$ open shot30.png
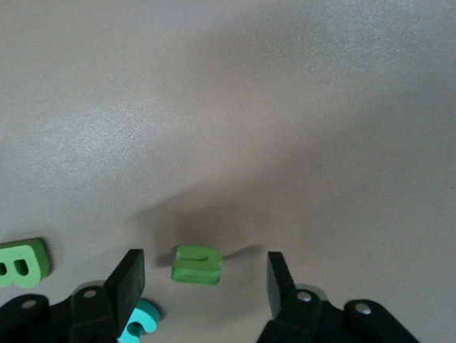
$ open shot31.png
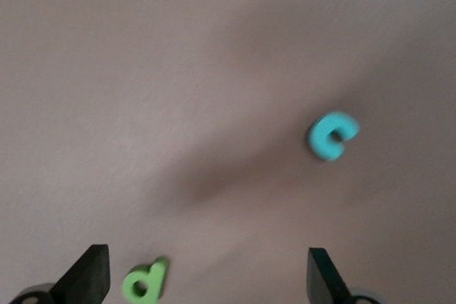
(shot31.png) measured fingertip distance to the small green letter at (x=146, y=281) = 0.072 metres
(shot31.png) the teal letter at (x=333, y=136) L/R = right
